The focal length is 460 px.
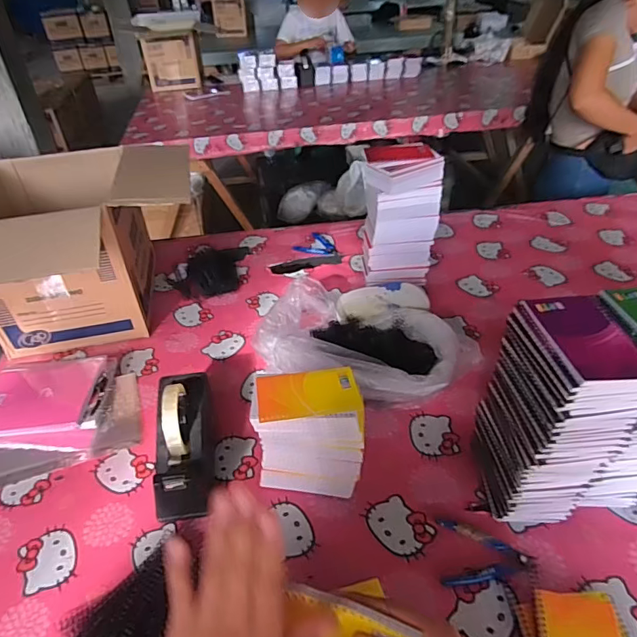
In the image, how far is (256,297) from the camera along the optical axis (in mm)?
1059

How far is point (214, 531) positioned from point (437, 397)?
565 millimetres

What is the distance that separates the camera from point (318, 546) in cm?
62.2

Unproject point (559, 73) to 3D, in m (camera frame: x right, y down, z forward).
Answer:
(0.757, -0.774, 1.513)

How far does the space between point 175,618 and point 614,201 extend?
62.77 inches

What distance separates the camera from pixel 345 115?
220.3cm

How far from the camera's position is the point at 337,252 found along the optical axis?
1.194 metres

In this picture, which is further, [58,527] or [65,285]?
[65,285]

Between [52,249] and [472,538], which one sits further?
[52,249]

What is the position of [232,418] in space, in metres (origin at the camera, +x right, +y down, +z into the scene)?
(-0.150, 0.173, 0.792)

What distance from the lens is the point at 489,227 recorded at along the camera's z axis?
129.2 cm

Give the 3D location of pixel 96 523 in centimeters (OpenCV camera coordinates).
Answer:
(-31.8, 29.2, 64.4)

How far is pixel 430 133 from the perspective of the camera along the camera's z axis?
221.3 cm

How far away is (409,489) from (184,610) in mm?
438

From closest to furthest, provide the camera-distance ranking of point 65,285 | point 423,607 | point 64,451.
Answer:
point 423,607 → point 64,451 → point 65,285

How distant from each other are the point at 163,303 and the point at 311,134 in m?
1.367

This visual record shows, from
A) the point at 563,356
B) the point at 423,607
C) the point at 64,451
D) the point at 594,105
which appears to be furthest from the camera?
the point at 594,105

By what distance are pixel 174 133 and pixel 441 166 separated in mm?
1691

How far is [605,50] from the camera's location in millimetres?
1324

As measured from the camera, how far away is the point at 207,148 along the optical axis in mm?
2056

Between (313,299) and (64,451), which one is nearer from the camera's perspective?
(64,451)

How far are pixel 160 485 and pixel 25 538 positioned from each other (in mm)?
225

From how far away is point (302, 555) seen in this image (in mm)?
611
